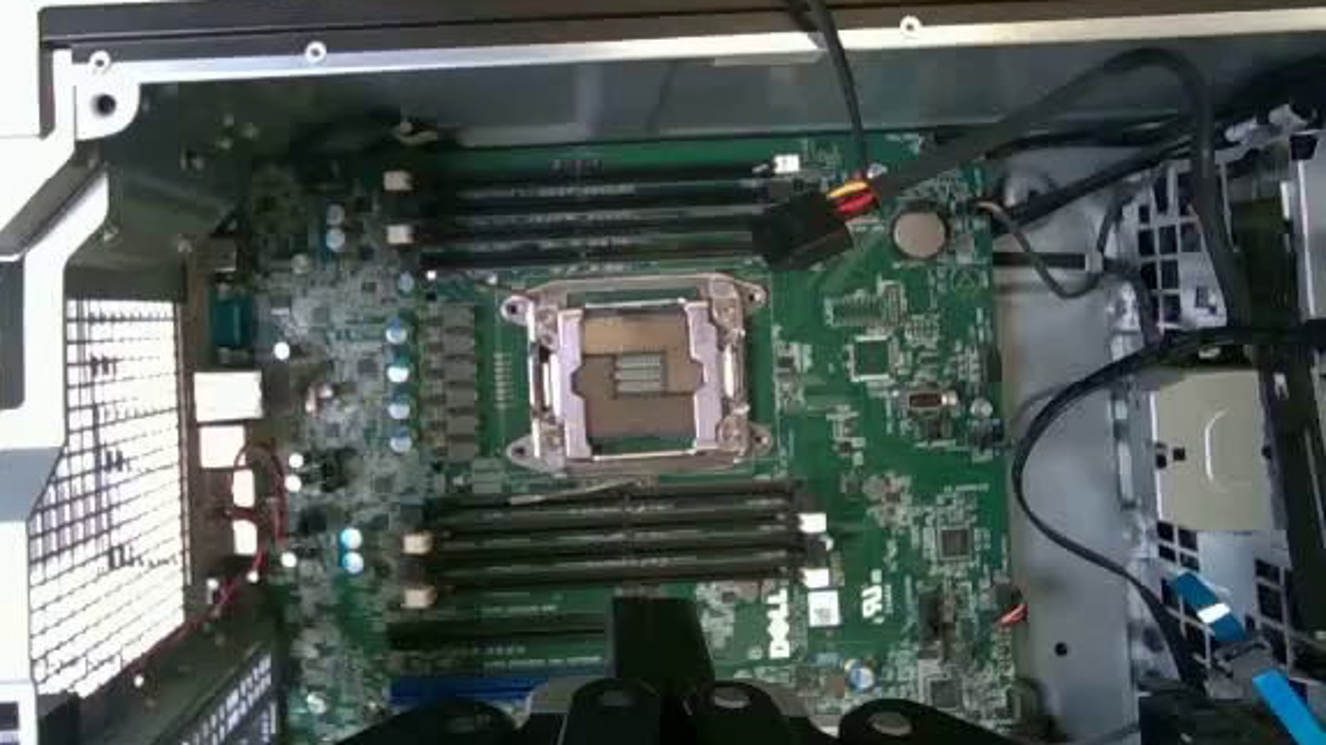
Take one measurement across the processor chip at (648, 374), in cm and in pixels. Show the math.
True span ≈ 8.4 cm
Edges: (530, 379), (746, 371)
Span in the image = √((746 − 530)² + (379 − 371)²) = 216 px
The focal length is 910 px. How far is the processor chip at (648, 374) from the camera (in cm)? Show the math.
Distance from the camera = focal length × true span ÷ span in the image = 910 × 8.4 ÷ 216 = 35.4 cm
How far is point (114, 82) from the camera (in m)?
0.21
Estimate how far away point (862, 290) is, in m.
0.36
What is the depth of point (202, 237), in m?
0.30
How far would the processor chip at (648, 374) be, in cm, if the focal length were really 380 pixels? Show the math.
Distance from the camera = focal length × true span ÷ span in the image = 380 × 8.4 ÷ 216 = 14.8 cm
